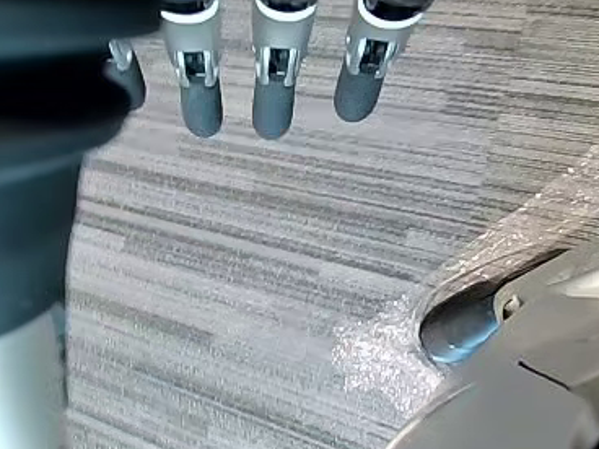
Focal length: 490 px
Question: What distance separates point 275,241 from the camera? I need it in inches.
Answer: That's 24.5 in.

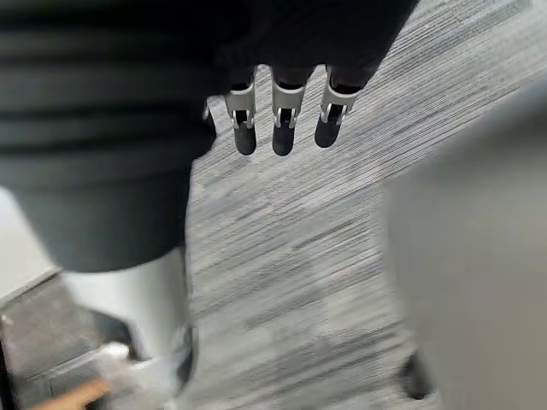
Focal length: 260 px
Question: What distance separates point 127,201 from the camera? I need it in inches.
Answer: That's 2.3 in.

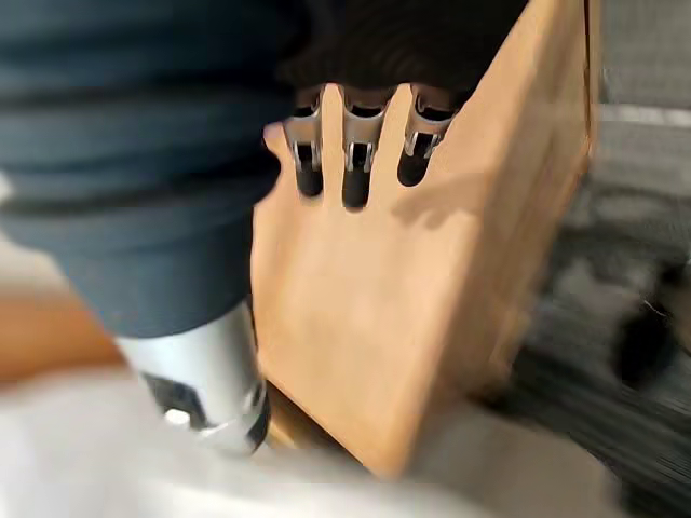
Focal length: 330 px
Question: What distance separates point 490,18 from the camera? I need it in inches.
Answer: That's 2.5 in.

